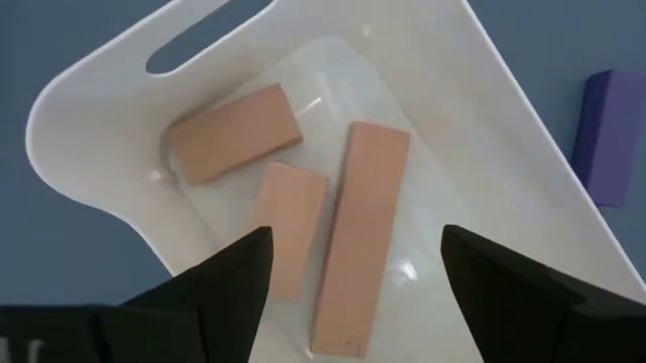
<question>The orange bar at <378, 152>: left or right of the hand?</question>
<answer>right</answer>
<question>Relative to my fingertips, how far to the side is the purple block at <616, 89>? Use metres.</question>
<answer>right: 0.158 metres</answer>
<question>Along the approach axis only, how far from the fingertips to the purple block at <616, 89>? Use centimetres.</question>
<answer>9.9 centimetres</answer>
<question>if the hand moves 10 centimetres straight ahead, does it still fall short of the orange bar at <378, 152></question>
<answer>no</answer>
